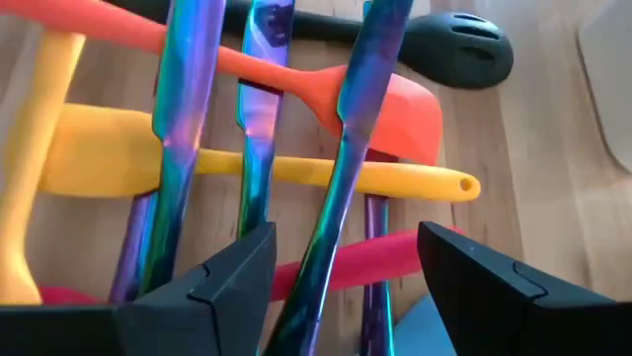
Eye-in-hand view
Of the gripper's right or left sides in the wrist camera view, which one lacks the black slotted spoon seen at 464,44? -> left
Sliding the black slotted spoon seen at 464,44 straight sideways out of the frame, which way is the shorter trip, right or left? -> right
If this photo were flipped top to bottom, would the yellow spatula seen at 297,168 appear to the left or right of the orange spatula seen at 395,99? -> left
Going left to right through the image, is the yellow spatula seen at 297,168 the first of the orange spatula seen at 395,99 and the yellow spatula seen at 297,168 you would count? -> yes
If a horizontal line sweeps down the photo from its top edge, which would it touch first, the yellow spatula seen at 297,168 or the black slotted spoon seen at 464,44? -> the black slotted spoon
